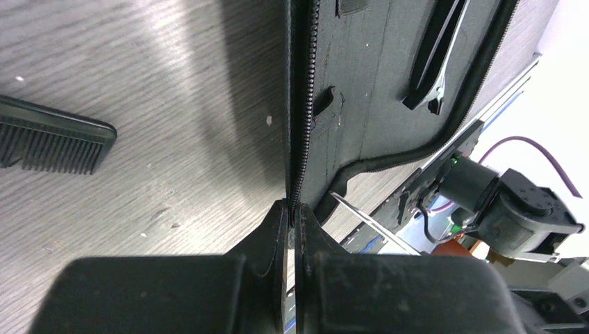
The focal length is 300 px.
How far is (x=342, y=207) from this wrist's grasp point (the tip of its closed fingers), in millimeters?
134

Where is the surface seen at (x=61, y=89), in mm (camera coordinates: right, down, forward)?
(-70, -23, 89)

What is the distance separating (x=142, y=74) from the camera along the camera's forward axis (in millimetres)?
102

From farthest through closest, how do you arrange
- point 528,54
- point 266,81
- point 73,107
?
point 528,54, point 266,81, point 73,107

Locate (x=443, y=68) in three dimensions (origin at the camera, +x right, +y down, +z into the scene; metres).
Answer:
(0.108, -0.072, 0.216)

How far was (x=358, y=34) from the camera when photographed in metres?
0.163

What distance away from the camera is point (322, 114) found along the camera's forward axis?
0.571ft

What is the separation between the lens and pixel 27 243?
0.105 meters

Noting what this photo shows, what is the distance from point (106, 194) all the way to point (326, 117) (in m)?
0.118

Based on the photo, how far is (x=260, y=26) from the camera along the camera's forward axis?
4.89 inches

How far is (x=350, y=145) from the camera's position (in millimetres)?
220

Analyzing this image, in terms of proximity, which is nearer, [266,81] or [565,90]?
[266,81]

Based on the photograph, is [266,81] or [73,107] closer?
[73,107]

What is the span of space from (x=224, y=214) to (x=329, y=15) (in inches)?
4.57

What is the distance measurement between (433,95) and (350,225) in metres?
0.147

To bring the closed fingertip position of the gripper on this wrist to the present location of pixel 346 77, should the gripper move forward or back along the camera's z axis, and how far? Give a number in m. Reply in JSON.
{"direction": "forward", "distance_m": 0.025}

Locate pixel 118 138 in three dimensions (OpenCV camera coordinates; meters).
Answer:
(-0.064, -0.011, 0.108)

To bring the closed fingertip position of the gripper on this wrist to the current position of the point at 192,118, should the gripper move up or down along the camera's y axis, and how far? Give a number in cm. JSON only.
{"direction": "up", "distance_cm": 3.9}

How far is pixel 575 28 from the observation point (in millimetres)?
461

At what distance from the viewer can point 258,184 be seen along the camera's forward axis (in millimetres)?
176

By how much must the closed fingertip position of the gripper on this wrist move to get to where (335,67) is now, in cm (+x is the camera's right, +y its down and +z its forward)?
(2.6, -7.3, 1.4)

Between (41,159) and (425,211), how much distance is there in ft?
1.500

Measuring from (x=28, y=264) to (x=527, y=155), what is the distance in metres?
0.772

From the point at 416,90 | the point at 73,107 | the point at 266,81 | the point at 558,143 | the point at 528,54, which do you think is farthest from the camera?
the point at 558,143

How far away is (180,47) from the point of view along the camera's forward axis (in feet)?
0.350

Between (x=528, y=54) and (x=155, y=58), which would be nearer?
(x=155, y=58)

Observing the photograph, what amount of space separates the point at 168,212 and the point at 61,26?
0.084 meters
